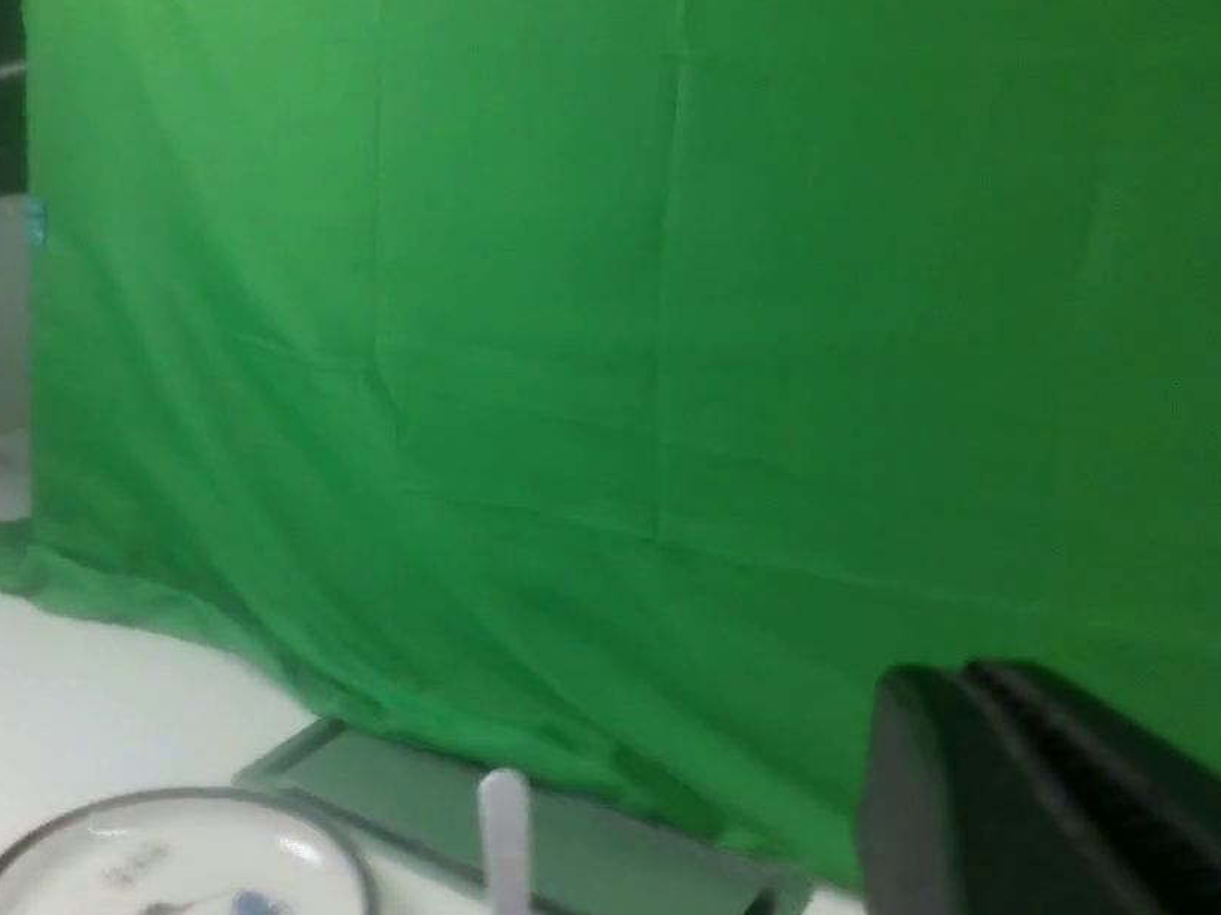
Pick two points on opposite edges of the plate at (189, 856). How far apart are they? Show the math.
True size ~ 17.2 cm
Edge pixels: (0, 856), (359, 856)
Size in the image = 359 - 0 = 359 px
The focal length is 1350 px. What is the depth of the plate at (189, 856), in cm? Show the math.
Distance = focal length * true size / size in the image = 1350 * 17.2 / 359 = 64.7 cm
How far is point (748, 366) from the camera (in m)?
0.673
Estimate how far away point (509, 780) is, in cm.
52.7
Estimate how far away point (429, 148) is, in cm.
76.2
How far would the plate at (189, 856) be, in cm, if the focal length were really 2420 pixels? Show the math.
Distance = focal length * true size / size in the image = 2420 * 17.2 / 359 = 115.9 cm
